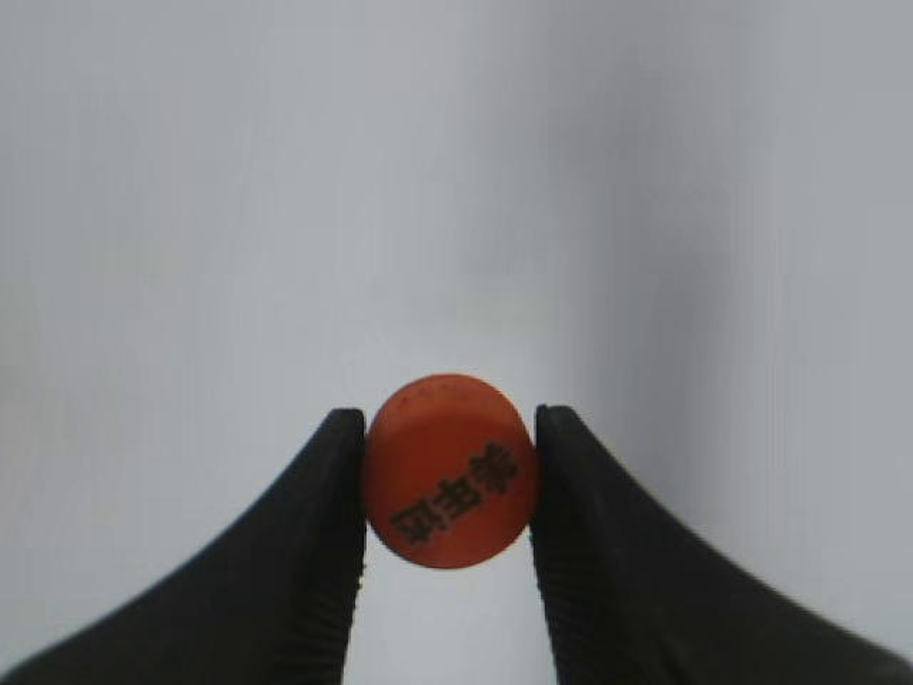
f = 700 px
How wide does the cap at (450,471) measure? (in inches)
1.1

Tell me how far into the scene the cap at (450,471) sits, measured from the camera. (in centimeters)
10.6

